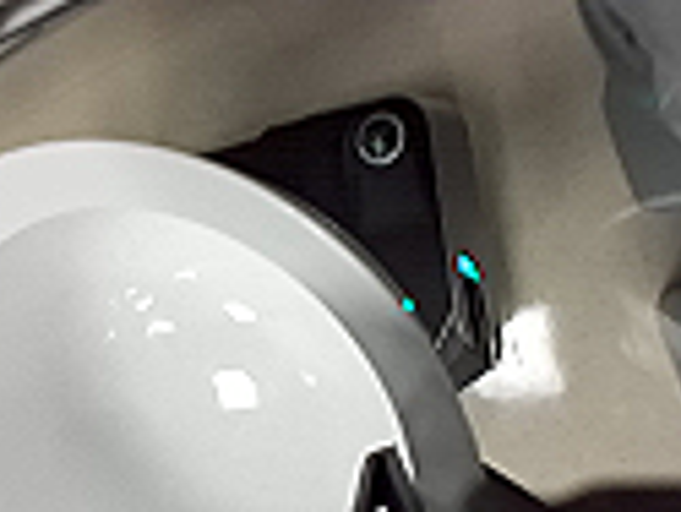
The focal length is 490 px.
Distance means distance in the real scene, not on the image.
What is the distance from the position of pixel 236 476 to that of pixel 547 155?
2.266 feet

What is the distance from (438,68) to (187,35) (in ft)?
1.749

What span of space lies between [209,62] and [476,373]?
30.86 inches

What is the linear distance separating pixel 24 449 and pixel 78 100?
1163 millimetres

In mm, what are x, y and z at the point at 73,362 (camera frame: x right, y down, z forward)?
(-102, 41, 190)

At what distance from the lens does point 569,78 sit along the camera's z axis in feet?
2.357

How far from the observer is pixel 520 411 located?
2.524 ft

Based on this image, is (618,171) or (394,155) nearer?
(394,155)

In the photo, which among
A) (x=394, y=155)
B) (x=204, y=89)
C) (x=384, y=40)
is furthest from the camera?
(x=204, y=89)

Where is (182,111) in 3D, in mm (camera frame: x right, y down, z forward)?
(-324, -297, 1016)

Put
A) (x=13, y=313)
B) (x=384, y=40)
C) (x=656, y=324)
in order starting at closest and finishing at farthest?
(x=13, y=313), (x=656, y=324), (x=384, y=40)

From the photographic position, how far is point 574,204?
28.46 inches

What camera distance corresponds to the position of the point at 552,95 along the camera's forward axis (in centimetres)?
72.8

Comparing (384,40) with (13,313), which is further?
(384,40)

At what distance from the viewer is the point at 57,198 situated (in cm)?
17.7

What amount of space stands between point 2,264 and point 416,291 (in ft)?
1.292

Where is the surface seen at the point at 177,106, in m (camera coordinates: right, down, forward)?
(-0.338, -0.311, 1.023)

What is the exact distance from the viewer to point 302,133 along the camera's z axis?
588 millimetres

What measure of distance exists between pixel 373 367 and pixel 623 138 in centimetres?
61.3

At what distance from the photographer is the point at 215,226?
7.30 inches

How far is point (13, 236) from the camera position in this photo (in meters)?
0.175

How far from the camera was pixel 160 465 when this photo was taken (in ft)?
0.614

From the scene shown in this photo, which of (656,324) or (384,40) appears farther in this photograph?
(384,40)
